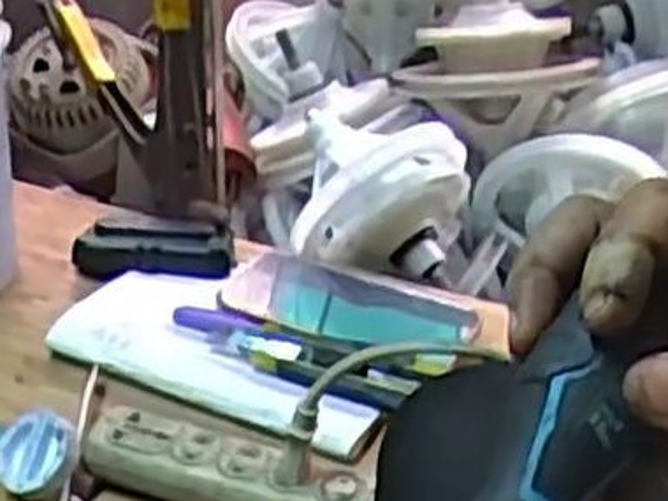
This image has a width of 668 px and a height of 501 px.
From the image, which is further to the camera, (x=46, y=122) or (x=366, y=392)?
(x=46, y=122)

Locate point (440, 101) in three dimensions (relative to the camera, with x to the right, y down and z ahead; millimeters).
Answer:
(85, -119, 1009)

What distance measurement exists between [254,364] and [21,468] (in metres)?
0.165

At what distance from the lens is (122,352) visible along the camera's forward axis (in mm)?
773

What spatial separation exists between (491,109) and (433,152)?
11.6 centimetres

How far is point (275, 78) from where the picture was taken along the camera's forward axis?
1.129 metres

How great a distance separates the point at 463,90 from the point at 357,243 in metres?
0.161

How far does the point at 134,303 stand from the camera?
2.684 ft

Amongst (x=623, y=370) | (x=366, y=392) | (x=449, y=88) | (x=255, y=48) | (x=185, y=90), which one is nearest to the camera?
(x=623, y=370)

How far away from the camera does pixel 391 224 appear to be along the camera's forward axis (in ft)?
3.057

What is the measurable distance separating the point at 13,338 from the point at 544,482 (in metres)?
0.581

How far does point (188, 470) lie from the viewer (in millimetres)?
663

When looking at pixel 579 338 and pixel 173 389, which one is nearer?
pixel 579 338

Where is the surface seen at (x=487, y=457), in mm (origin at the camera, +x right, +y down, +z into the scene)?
(70, 94, 570)

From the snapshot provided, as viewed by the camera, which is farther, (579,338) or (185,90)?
(185,90)

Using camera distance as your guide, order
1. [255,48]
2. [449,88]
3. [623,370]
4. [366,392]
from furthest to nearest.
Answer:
[255,48], [449,88], [366,392], [623,370]

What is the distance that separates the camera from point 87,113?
1004 millimetres

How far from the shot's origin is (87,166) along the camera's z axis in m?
1.017

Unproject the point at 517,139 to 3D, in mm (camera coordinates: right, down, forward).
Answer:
(150, -90, 1034)

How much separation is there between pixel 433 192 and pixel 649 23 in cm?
30.4

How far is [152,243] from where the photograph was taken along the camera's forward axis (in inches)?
33.85

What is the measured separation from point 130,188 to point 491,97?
301mm

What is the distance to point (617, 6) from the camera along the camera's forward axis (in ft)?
3.620
